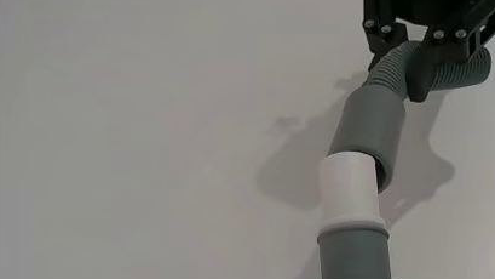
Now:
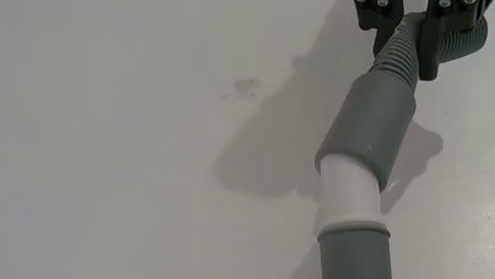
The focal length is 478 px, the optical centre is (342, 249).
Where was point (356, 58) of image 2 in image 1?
hidden
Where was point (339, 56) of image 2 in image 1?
hidden
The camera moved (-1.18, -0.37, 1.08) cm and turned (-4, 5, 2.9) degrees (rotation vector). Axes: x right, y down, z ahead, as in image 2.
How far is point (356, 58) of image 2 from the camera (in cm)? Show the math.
In image 1: hidden, so can't triangulate
Estimated depth ≈ 30.9 cm
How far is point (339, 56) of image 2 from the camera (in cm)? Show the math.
In image 1: hidden, so can't triangulate
Estimated depth ≈ 31.4 cm
